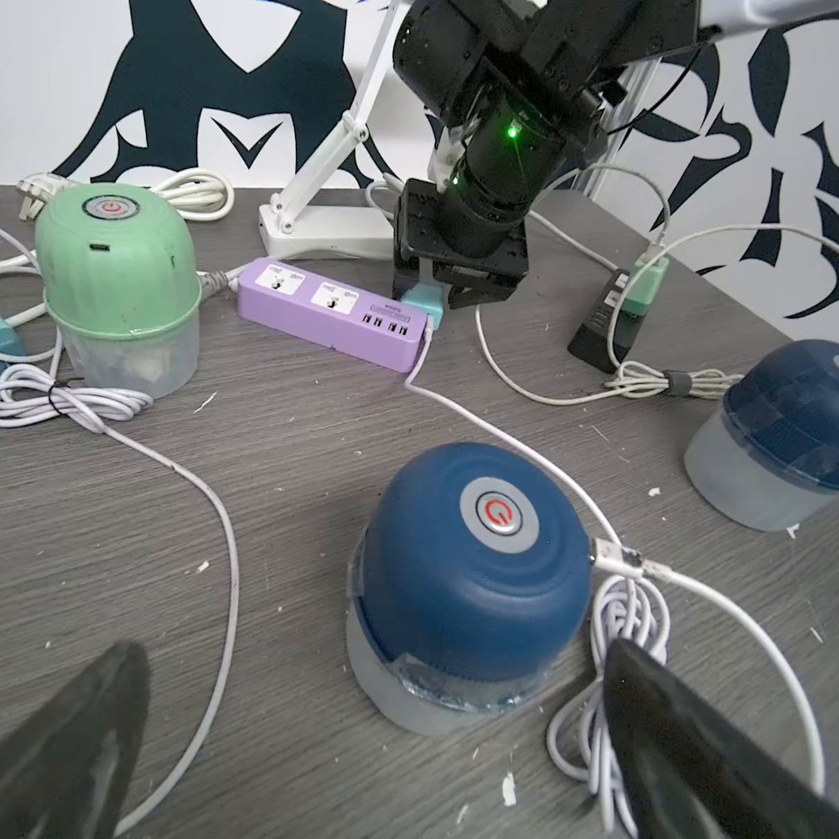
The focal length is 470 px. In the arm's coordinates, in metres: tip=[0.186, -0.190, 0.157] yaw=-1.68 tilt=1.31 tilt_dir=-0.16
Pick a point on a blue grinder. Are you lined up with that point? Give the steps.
Blue grinder: pixel (472, 573)
Spot straight below the gripper: (293, 815)
Offset right in the picture ≈ 0.045 m
Offset up in the picture ≈ 0.044 m
Picture right, in the arm's axes = (cos(yaw), sin(yaw)) = (cos(-1.68), sin(-1.68)) = (-0.109, -0.994)
Picture up, in the arm's axes = (-sin(yaw), cos(yaw)) = (0.994, -0.109)
Move = offset right × picture right + offset up × picture up = 0.045 × (-0.109, -0.994) + 0.044 × (0.994, -0.109) = (0.039, -0.050) m
Goal = tip + move = (0.186, -0.190) + (0.039, -0.050) = (0.225, -0.240) m
Length of the move = √(0.039² + (-0.050)²) = 0.063 m
Lined up (within 0.02 m)? 0.063 ≥ 0.02, so no
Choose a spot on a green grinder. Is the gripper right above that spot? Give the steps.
Green grinder: pixel (116, 275)
Spot straight below the gripper: (293, 815)
Offset right in the picture ≈ -0.126 m
Offset up in the picture ≈ 0.195 m
Picture right, in the arm's axes = (cos(yaw), sin(yaw)) = (cos(-1.68), sin(-1.68)) = (-0.109, -0.994)
Picture up, in the arm's axes = (-sin(yaw), cos(yaw)) = (0.994, -0.109)
Move = offset right × picture right + offset up × picture up = -0.126 × (-0.109, -0.994) + 0.195 × (0.994, -0.109) = (0.208, 0.104) m
Goal = tip + move = (0.186, -0.190) + (0.208, 0.104) = (0.394, -0.086) m
Length of the move = √(0.208² + 0.104²) = 0.233 m
Lined up (within 0.02 m)? 0.233 ≥ 0.02, so no
